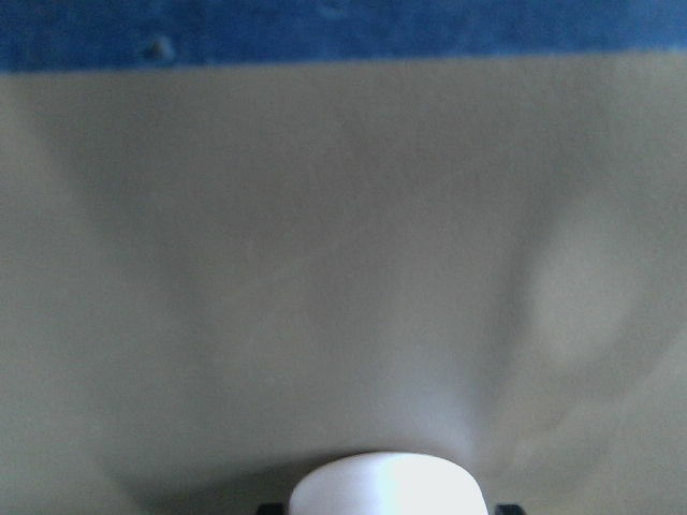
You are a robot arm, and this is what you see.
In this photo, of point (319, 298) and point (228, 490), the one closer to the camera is point (319, 298).
